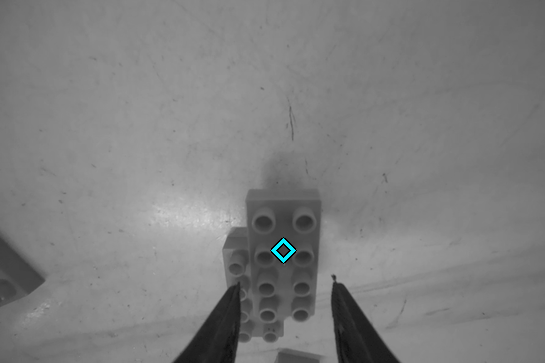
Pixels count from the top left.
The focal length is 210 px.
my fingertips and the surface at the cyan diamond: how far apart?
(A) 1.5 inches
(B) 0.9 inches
B
